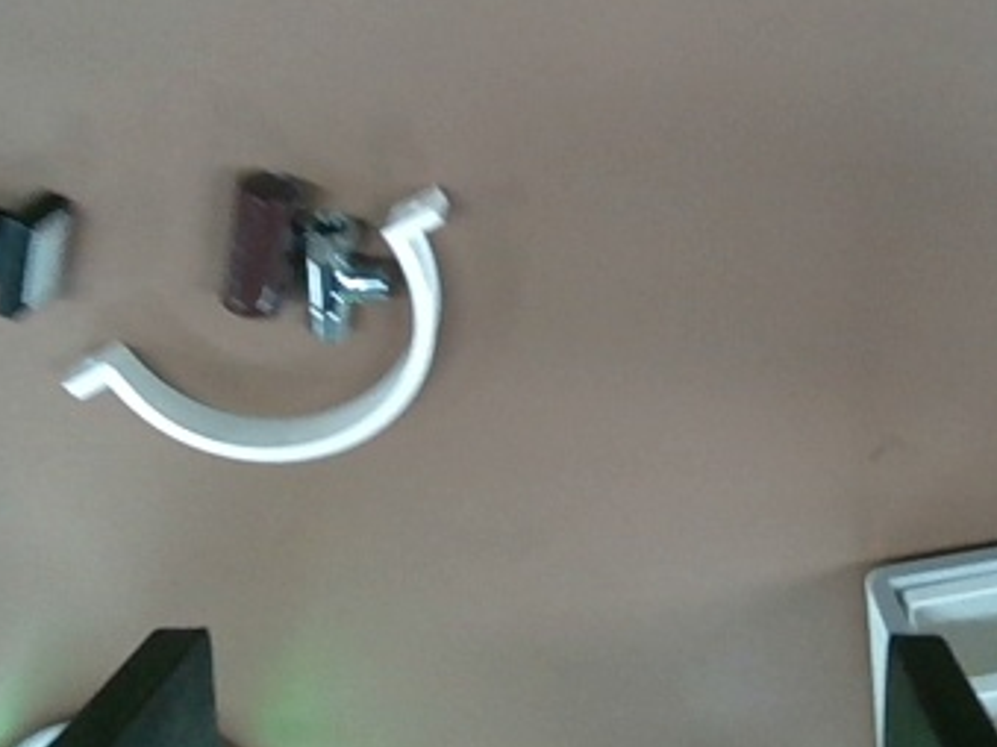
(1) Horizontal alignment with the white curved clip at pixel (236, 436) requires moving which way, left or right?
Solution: left
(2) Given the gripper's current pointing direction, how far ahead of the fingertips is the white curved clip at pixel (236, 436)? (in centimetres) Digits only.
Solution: 38.6
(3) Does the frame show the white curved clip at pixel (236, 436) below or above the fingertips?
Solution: above
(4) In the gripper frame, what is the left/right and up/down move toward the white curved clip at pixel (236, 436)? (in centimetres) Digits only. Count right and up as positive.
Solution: [-17.7, -5.5]
